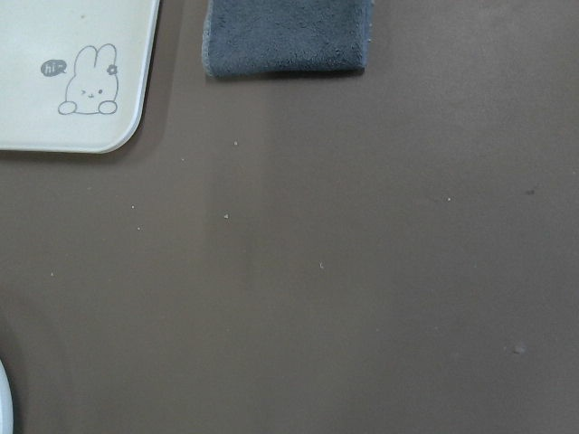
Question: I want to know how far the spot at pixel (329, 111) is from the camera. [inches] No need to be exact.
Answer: Roughly 12 in from the viewpoint.

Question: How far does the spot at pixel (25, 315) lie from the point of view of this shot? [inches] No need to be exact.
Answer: Maybe 13 in.

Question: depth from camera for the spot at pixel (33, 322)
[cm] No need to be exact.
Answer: Depth: 34 cm.

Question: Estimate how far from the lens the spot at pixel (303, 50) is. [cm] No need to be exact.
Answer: About 30 cm.

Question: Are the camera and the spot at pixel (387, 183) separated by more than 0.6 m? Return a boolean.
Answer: false

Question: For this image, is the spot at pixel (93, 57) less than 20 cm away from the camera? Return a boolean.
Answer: false

